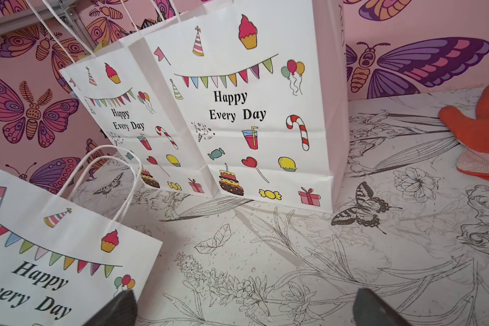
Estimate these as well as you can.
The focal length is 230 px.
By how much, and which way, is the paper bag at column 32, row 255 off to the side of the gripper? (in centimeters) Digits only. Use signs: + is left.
+23
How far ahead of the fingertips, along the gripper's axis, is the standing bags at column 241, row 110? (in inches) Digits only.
9
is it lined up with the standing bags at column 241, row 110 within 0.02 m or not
No
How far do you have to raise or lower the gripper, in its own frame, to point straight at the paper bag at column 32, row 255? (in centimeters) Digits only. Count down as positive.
+9
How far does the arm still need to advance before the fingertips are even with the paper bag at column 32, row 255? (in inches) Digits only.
5
